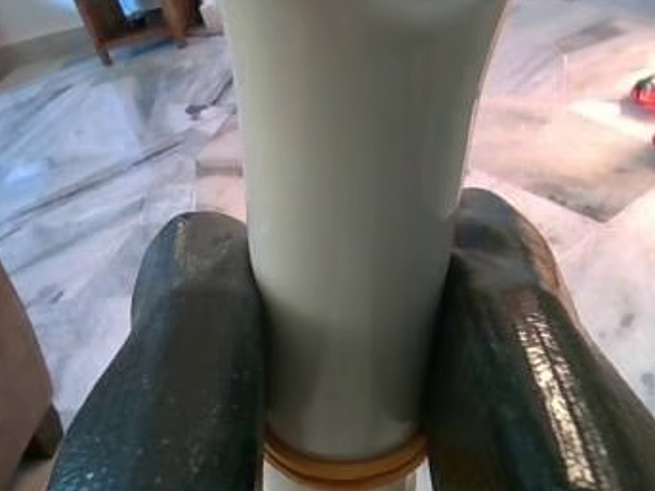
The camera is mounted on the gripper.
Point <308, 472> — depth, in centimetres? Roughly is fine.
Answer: 9 centimetres
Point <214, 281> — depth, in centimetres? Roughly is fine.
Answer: 8 centimetres
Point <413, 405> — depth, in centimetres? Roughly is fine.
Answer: 9 centimetres
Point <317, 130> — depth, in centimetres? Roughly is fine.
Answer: 7 centimetres
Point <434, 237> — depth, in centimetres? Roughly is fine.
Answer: 8 centimetres
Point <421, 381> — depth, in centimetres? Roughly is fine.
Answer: 9 centimetres
